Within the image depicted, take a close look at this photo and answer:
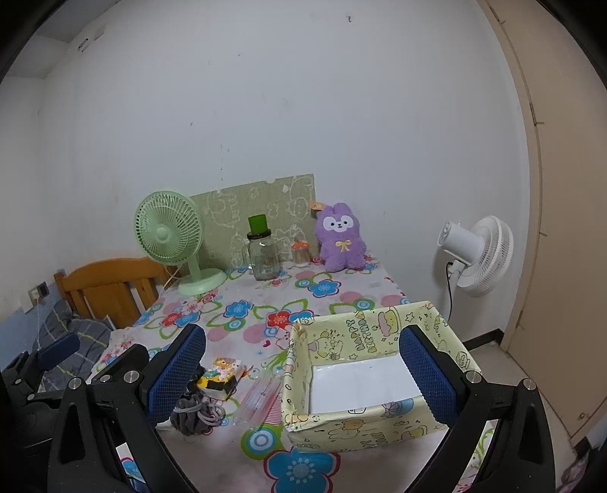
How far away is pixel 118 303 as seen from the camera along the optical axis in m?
0.832

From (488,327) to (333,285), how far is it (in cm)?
110.8

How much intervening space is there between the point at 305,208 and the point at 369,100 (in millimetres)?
443

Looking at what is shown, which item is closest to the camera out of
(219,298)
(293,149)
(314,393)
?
(314,393)

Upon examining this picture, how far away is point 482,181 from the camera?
707 mm

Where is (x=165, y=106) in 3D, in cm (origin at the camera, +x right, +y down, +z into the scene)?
(-49.6, -55.8, 60.5)

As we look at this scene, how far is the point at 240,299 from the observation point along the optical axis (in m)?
0.592

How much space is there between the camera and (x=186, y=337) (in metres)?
0.091

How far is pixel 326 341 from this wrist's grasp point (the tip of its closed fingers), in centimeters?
19.6

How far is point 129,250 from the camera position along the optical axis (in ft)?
2.565

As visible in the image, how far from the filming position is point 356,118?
0.652 m

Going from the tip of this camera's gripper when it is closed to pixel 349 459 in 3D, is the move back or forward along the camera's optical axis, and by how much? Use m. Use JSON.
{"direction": "forward", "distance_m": 0.057}

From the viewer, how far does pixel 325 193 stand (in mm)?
741

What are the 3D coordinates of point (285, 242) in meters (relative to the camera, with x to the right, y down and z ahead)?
(-0.056, -0.062, 0.795)

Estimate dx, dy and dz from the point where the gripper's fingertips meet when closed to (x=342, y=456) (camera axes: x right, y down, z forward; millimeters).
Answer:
(45, 183, 60)

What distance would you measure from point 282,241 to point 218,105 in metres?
0.532

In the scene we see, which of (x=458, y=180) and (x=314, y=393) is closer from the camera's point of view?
(x=314, y=393)

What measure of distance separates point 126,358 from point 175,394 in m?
0.063

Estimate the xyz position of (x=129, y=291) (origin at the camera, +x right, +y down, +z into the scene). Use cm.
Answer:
(-77.3, 14.2, 83.4)

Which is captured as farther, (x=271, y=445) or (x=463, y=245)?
(x=463, y=245)

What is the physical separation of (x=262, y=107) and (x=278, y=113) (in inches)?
2.29

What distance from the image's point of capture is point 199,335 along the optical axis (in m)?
0.101

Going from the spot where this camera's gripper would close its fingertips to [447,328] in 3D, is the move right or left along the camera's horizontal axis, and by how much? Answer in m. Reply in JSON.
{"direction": "right", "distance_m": 0.171}

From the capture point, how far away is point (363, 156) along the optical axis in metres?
0.698

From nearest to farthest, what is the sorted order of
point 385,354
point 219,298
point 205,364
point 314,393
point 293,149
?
point 314,393
point 385,354
point 205,364
point 219,298
point 293,149

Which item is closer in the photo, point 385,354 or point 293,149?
point 385,354

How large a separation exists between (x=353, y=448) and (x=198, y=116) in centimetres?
92.0
